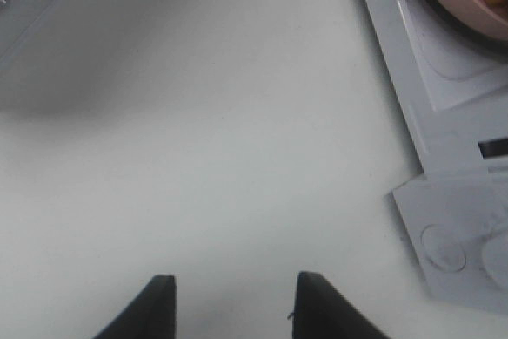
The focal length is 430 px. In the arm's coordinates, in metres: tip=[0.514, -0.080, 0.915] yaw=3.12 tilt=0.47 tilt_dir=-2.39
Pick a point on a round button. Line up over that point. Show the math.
Round button: at (443, 248)
Where the gripper would land: (139, 228)
Error right in the picture ≈ 0.200 m
Error up in the picture ≈ -0.016 m
Picture right, in the arm's axes = (cos(yaw), sin(yaw)) = (cos(3.12), sin(3.12)) = (-1.000, 0.022)
Picture up, in the arm's axes = (-sin(yaw), cos(yaw)) = (-0.022, -1.000)
Move = error right × picture right + error up × picture up = 0.200 × (-1.000, 0.022) + (-0.016) × (-0.022, -1.000) = (-0.200, 0.020) m
Target = tip + move = (0.514, -0.080) + (-0.200, 0.020) = (0.314, -0.060) m
Distance to move = √((-0.200)² + 0.020²) = 0.201 m
Lined up to begin with (within 0.02 m)? 0.201 ≥ 0.02, so no
